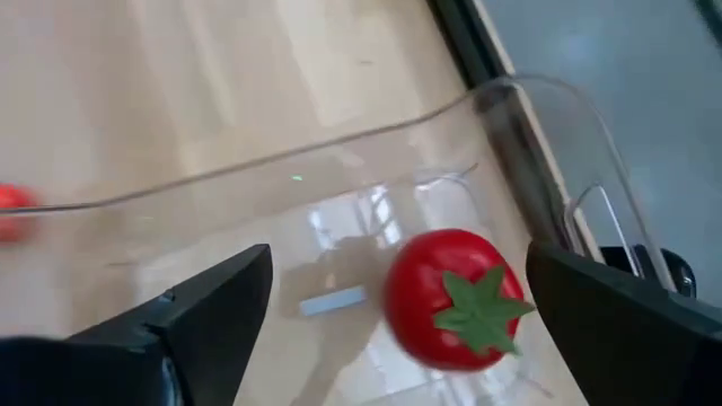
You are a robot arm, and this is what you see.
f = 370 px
Would shoving the green leafy cap at (477, 317) rightward bring it closer to the middle of the picture?
No.
To measure how far the green leafy cap at (477, 317) is from the gripper, holding the tape's zero end at the gripper, which way would the tape run as seen from the camera, left or right?
Right.
